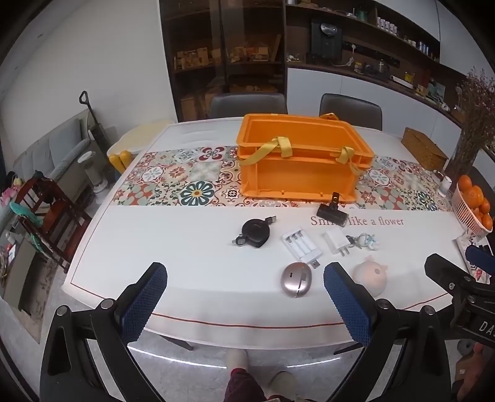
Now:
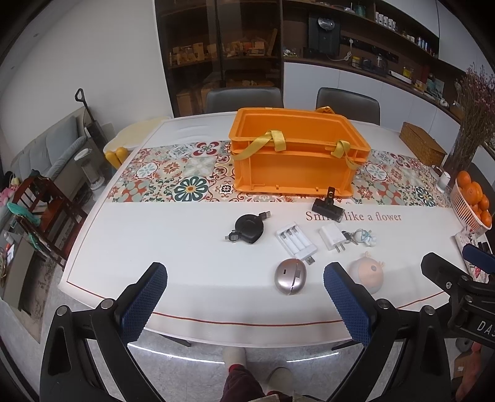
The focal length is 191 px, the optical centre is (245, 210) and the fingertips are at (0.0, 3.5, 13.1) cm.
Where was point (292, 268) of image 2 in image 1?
[298, 272]
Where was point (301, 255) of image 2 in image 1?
[307, 259]
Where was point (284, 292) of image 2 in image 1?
[290, 295]
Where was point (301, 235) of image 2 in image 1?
[306, 239]
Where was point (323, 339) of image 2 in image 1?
[328, 341]
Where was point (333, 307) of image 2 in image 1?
[334, 308]
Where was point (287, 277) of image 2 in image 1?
[293, 280]
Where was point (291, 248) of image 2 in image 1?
[297, 252]
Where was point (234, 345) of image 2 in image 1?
[240, 347]
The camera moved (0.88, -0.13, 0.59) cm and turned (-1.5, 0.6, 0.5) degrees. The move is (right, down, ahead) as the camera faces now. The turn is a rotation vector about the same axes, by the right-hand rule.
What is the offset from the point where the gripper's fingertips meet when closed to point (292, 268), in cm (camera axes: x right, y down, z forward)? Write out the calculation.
Same point in image 1: (298, 272)
Lens distortion: small
Corrected for the turn = (298, 272) rotated by (1.5, -0.6, -0.5) degrees = (296, 266)
Disparity in x = 296 - 292 = 4 px, too small to triangulate
Depth by eye ≈ 29.1 cm
Right of the camera ≈ 7.6 cm
Down from the camera ≈ 9.4 cm
Offset = (right, down, depth) - fingertips = (7.6, 9.4, 29.1) - (0.0, 3.5, 13.1) = (7.6, 5.9, 16.0) cm
Is that point where the fingertips would close? no
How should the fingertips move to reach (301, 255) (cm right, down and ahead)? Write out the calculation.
Same point in image 1: (307, 259)
Lens distortion: small
Corrected for the turn = (307, 259) rotated by (1.5, -0.6, -0.5) degrees = (305, 253)
Disparity in x = 305 - 301 = 4 px, too small to triangulate
Depth by eye ≈ 31.9 cm
Right of the camera ≈ 9.9 cm
Down from the camera ≈ 8.0 cm
Offset = (right, down, depth) - fingertips = (9.9, 8.0, 31.9) - (0.0, 3.5, 13.1) = (9.9, 4.5, 18.8) cm
Is that point where the fingertips would close? no
